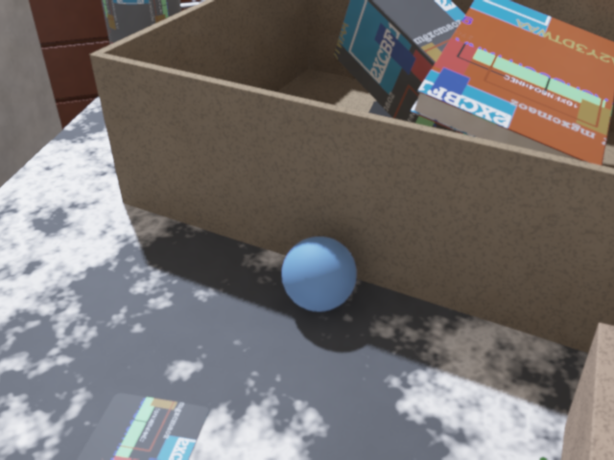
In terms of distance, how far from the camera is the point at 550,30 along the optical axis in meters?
0.519

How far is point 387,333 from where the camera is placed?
1.322ft

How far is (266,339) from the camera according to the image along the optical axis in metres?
0.402

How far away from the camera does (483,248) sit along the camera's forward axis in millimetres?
383

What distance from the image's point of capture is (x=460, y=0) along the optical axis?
60.7 cm

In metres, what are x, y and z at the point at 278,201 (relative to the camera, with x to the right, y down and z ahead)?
(-0.019, -0.019, 0.442)

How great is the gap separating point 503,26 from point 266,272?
0.869 feet

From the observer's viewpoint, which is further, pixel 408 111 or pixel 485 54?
pixel 408 111

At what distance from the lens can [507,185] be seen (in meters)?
0.353

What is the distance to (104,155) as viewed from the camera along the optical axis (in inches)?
23.03

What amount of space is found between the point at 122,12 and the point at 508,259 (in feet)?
1.375

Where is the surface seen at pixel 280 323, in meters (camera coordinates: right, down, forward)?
(-0.016, 0.058, 0.413)

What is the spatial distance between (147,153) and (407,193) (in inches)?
7.79

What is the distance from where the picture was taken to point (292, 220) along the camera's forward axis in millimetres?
446

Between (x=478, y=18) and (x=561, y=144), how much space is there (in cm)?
14.9

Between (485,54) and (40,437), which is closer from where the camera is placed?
(40,437)
